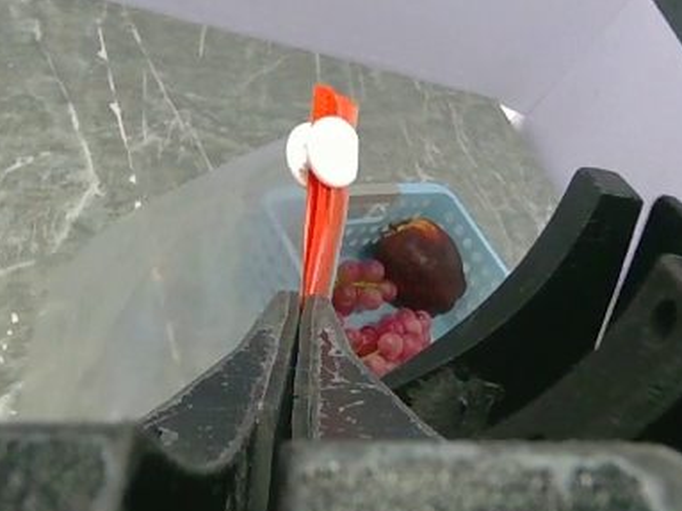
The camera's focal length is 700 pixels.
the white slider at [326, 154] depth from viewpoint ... 150 mm
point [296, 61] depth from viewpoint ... 808 mm
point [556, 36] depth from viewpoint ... 952 mm
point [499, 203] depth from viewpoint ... 840 mm
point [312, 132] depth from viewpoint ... 150 mm
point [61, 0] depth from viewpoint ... 654 mm
